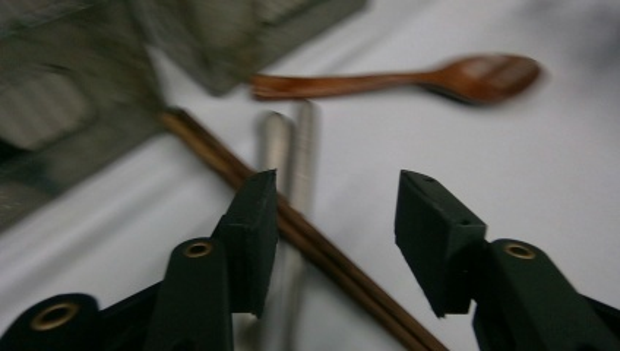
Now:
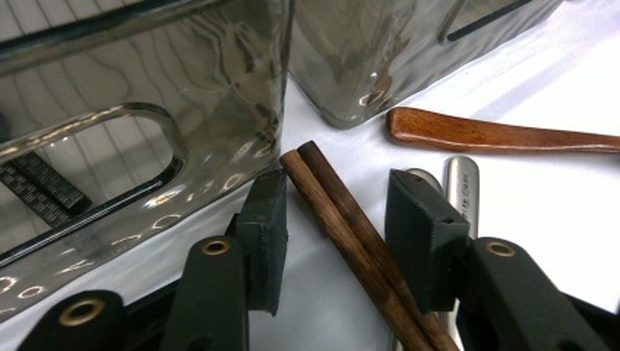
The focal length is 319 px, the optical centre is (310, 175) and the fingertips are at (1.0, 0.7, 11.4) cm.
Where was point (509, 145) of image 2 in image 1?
[340, 90]
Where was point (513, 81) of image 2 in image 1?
[343, 48]
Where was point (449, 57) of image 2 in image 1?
[288, 36]
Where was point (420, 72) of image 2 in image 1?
[267, 48]
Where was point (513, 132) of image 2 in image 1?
[342, 81]
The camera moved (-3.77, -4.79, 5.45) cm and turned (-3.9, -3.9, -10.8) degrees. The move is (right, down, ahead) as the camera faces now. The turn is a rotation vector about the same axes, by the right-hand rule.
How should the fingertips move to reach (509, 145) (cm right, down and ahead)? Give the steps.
Match in image 1: (340, 90)
Lens distortion: small
With the camera's turn undone = (340, 90) rotated by (3.9, 3.9, 10.8) degrees = (381, 75)
Disparity in x = 381 - 509 = -128 px
Pixels from centre = 381 - 310 = 71 px
Depth = (focal length · move right - pixels from centre · move ahead) / disparity = (319 · (-3.77) - 71 · 5.45) / (-128) = (-1202.63 - 386.95) / (-128) = -1589.58 / (-128) = 12.4 cm
Right of the camera = (x - centre x) · depth / focal length = (509 - 310) · 12.4 / 319 = 7.7 cm
Down from the camera = (y - centre y) · depth / focal length = (145 - 175) · 12.4 / 319 = -1.2 cm
Offset = (right, down, depth) - fingertips = (7.7, -1.2, 12.4) - (1.0, 0.7, 11.4) = (6.7, -1.9, 1.0) cm
Is that point where the fingertips would close? no
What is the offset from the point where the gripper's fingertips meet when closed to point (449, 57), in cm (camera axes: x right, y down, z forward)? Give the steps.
Match in image 1: (288, 36)
Lens distortion: small
With the camera's turn undone = (288, 36) rotated by (3.9, 3.9, 10.8) degrees = (339, 10)
Disparity in x = 339 - 449 = -110 px
Pixels from centre = 339 - 310 = 29 px
Depth = (focal length · move right - pixels from centre · move ahead) / disparity = (319 · (-3.77) - 29 · 5.45) / (-110) = (-1202.63 - 158.05) / (-110) = -1360.68 / (-110) = 12.4 cm
Right of the camera = (x - centre x) · depth / focal length = (449 - 310) · 12.4 / 319 = 5.4 cm
Down from the camera = (y - centre y) · depth / focal length = (57 - 175) · 12.4 / 319 = -4.6 cm
Offset = (right, down, depth) - fingertips = (5.4, -4.6, 12.4) - (1.0, 0.7, 11.4) = (4.4, -5.3, 1.0) cm
Is that point where the fingertips would close? no
